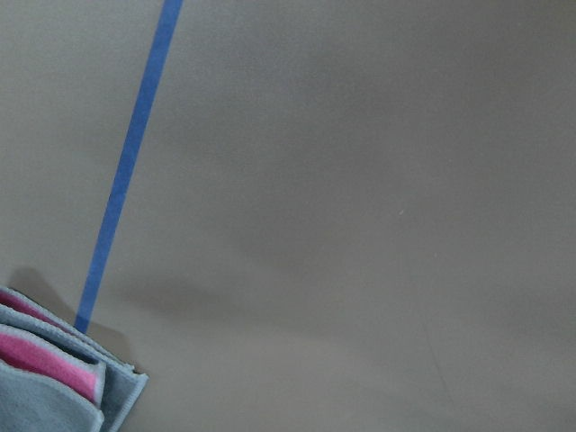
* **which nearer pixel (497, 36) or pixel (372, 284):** pixel (497, 36)
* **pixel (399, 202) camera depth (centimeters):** 24.0
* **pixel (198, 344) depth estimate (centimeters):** 28.2
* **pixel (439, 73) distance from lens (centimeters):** 22.1
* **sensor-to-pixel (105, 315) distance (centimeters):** 28.8
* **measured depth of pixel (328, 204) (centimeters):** 24.6
